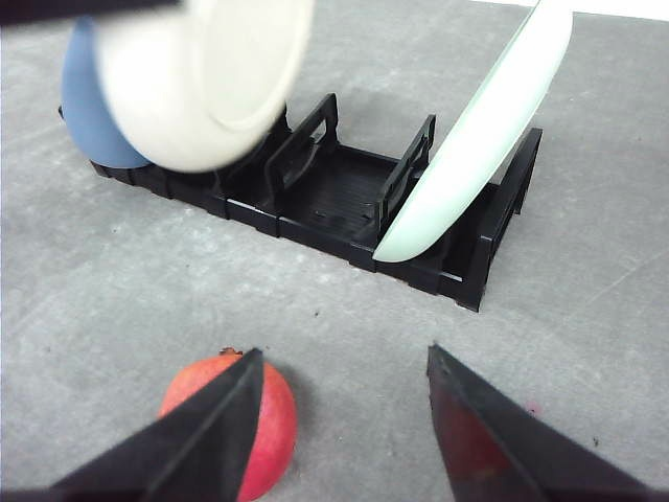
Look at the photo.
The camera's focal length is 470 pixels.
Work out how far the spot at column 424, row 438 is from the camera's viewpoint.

0.290 metres, roughly.

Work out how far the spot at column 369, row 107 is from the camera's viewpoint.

0.517 metres, roughly.

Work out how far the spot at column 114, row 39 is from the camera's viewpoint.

0.220 metres, roughly.

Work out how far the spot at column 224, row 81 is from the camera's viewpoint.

0.262 metres, roughly.

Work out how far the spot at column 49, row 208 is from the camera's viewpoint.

0.462 metres, roughly.

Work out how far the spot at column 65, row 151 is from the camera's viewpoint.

0.521 metres, roughly.

